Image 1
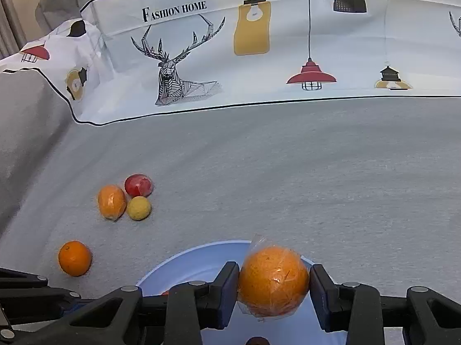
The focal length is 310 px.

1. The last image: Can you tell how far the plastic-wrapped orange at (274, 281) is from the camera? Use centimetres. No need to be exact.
Its depth is about 13 cm.
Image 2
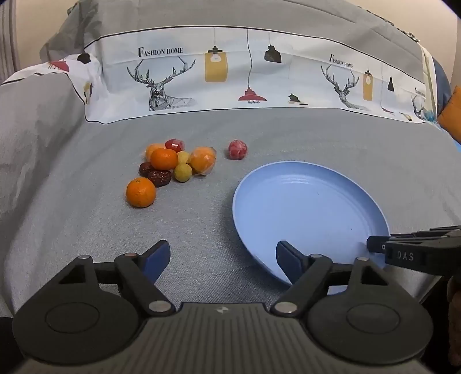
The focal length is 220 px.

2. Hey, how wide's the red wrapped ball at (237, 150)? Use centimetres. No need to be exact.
Something like 3 cm.
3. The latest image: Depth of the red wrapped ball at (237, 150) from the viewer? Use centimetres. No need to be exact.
The red wrapped ball at (237, 150) sits about 35 cm away.
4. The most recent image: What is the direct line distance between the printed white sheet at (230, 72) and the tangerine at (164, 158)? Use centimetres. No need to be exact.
It comes to 39 cm.
